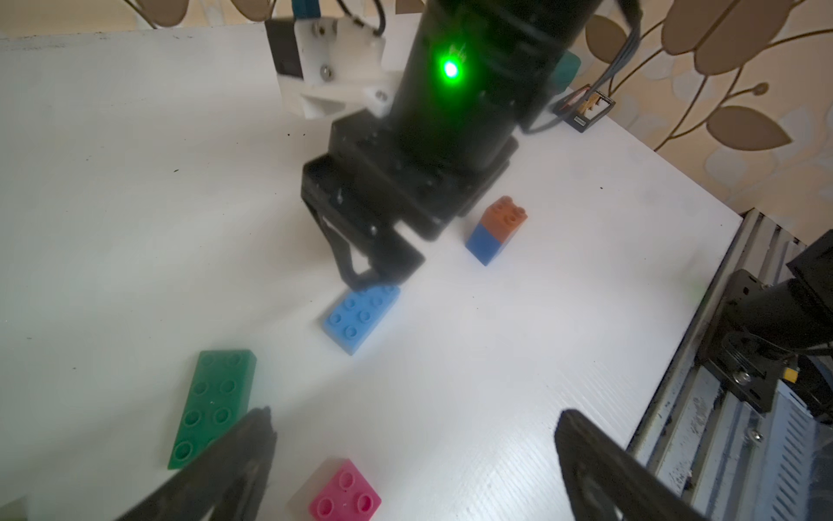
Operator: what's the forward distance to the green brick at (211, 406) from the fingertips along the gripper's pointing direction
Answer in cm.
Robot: approx. 6.0 centimetres
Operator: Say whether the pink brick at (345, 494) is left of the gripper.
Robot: yes
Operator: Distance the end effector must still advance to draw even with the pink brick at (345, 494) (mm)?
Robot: approx. 35 millimetres
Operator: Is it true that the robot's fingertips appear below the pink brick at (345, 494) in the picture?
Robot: no
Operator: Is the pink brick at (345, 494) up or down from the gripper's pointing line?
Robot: down
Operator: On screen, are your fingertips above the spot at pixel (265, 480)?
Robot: yes
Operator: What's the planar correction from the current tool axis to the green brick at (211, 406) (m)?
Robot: 0.126 metres to the left and 0.070 metres down
